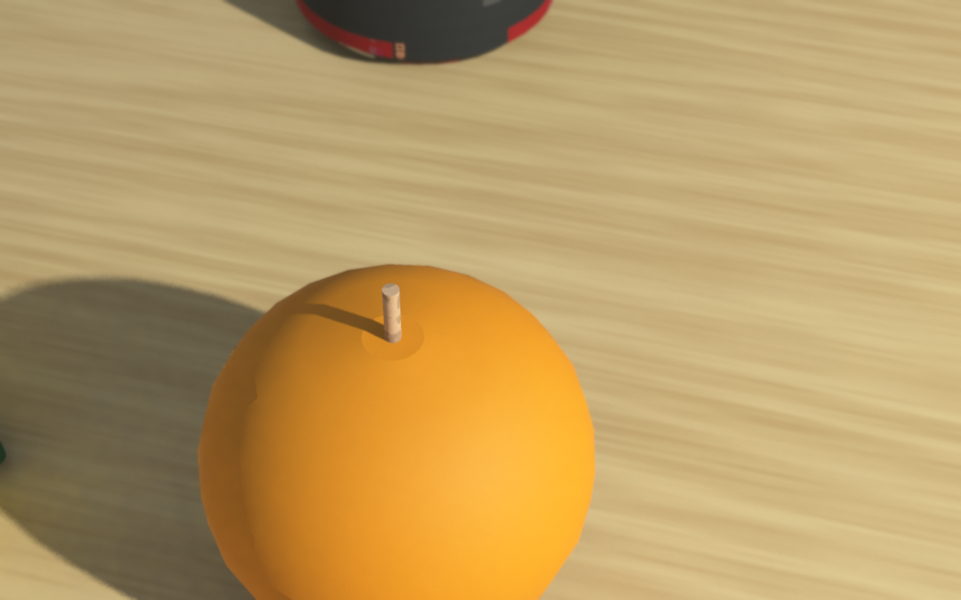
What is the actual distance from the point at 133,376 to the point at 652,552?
0.111 meters

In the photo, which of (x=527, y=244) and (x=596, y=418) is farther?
(x=527, y=244)

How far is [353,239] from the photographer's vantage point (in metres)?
0.284

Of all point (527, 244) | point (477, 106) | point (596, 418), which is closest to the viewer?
point (596, 418)

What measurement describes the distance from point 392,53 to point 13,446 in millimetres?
139

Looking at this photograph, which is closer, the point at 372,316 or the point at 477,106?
the point at 372,316

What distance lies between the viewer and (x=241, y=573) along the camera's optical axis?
0.624 ft

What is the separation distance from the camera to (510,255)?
0.923 feet

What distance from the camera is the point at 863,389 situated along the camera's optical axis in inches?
10.09

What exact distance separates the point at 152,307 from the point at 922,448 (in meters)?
0.163

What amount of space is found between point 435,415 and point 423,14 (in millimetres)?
161

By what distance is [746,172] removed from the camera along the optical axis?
303mm

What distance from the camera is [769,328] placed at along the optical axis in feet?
0.878

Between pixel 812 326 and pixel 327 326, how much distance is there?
4.92 inches

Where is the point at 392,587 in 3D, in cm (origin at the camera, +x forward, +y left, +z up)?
(17.7, 1.3, -4.1)

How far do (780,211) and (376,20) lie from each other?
112 millimetres

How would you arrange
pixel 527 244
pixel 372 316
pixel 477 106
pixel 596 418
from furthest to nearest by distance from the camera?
1. pixel 477 106
2. pixel 527 244
3. pixel 596 418
4. pixel 372 316

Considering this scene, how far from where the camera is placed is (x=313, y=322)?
188mm

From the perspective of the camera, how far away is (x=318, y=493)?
0.575 feet

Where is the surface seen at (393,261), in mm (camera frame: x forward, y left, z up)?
(279, 20, 9)

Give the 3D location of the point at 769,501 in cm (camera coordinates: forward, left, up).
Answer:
(23.7, -5.5, -3.9)

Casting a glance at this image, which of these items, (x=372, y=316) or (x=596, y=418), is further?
(x=596, y=418)

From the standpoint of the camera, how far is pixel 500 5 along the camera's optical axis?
0.317 meters
